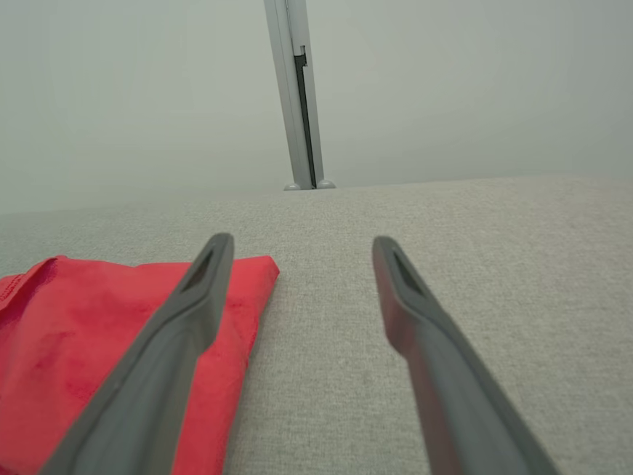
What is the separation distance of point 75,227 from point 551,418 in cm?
49.2

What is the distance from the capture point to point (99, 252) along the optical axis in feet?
1.155

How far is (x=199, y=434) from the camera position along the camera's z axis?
163 millimetres

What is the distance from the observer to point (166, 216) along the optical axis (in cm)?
41.5

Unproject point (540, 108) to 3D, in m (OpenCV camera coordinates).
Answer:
(0.390, -0.225, 0.612)

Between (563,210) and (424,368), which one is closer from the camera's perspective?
(424,368)

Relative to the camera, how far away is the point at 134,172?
771 millimetres

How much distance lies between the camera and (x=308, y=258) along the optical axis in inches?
11.88

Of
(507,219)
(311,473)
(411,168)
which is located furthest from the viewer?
(411,168)

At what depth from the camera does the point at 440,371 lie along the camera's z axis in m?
0.069

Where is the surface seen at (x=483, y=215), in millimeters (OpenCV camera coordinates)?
(158, -21, 339)

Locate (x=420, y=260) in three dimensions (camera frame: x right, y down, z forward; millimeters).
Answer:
(82, 18, 286)

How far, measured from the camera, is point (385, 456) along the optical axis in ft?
0.562

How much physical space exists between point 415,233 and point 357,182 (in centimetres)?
42.4

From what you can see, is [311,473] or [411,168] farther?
[411,168]

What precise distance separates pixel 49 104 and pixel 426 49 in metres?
0.754

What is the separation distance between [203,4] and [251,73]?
0.132m

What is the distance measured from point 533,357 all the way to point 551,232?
14.4cm

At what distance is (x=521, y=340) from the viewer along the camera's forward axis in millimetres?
215

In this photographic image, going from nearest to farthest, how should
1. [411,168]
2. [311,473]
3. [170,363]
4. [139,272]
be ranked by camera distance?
[170,363]
[311,473]
[139,272]
[411,168]

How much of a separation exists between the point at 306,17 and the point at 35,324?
57.9 centimetres

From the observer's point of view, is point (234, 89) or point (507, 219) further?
point (234, 89)

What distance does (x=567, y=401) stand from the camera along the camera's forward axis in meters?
0.183
